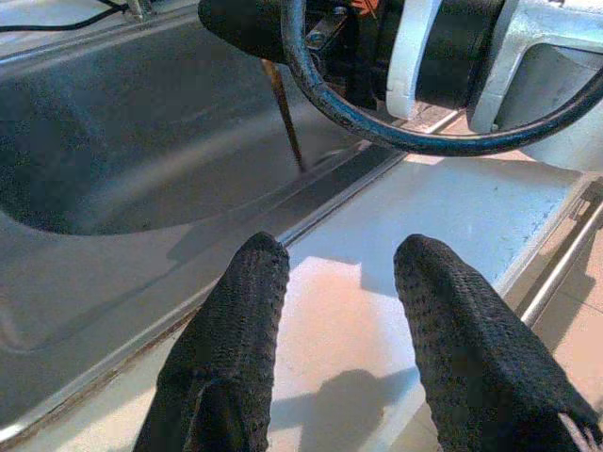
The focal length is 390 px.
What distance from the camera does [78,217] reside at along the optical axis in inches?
16.36

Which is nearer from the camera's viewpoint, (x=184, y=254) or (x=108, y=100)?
(x=184, y=254)

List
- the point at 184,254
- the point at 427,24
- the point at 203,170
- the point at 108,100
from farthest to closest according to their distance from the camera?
the point at 203,170 > the point at 108,100 > the point at 184,254 > the point at 427,24

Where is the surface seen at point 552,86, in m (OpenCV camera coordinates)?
(0.077, -0.044, 0.117)

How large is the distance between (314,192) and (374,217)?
0.092ft

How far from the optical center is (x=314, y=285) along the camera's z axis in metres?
0.131

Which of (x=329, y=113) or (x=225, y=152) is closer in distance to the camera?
(x=329, y=113)

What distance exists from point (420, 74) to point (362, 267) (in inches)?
2.87

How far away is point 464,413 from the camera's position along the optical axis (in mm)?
62

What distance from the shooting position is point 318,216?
0.152 metres

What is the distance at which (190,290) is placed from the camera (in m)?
0.125

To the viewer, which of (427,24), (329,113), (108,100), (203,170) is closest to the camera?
(329,113)

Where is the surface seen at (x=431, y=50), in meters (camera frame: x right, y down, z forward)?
(0.043, -0.059, 0.127)

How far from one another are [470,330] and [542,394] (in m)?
0.013

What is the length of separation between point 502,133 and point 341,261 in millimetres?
66

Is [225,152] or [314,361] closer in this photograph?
[314,361]

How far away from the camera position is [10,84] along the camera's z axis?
1.152 feet

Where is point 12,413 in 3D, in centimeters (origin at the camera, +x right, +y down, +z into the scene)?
(-7.7, 5.0, 10.1)

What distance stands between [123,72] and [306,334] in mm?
427

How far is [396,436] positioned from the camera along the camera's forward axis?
0.097 m

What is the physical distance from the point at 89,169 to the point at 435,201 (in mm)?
412

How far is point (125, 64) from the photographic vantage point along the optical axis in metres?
0.426

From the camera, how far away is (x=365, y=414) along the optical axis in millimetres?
101
